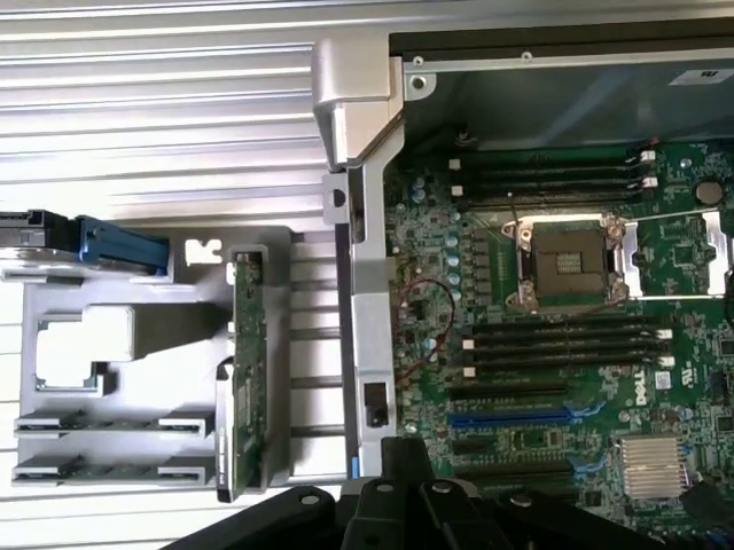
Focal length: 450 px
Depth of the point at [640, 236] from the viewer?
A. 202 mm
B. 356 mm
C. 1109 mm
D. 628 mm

B.

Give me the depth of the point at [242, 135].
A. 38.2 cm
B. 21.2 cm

A.

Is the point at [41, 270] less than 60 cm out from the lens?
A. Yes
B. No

A.

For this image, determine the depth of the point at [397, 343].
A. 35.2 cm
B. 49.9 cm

A.

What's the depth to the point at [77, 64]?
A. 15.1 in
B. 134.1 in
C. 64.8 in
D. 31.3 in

A.

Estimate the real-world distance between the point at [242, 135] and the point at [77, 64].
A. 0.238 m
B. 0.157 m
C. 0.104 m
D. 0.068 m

B.

